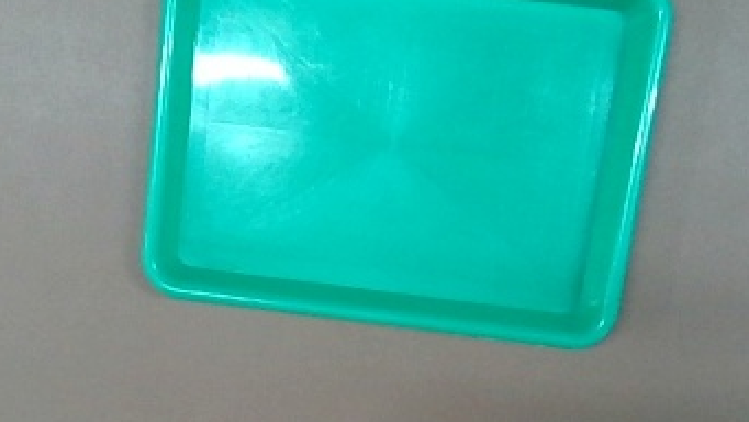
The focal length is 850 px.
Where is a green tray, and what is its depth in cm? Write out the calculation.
Position in the image: (407, 135)
Edge pixels: (155, 112), (645, 164)
Span in pixels = √((645 - 155)² + (164 - 112)²) = 493 px
Physical span ≈ 33.7 cm
Distance = focal length × physical span / span in pixels = 850 × 33.7 / 493 = 58.1 cm
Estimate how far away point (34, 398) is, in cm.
65.9
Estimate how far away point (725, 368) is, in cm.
62.0
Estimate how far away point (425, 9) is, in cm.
58.6
